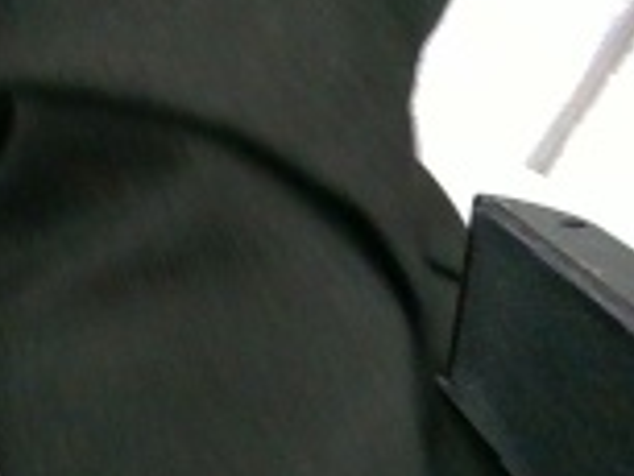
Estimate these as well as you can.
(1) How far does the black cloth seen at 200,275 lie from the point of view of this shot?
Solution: 7.8 cm
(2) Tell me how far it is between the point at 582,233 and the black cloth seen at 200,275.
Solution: 4.7 cm
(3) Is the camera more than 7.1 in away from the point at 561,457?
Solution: No
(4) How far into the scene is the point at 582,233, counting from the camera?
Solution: 10.5 cm
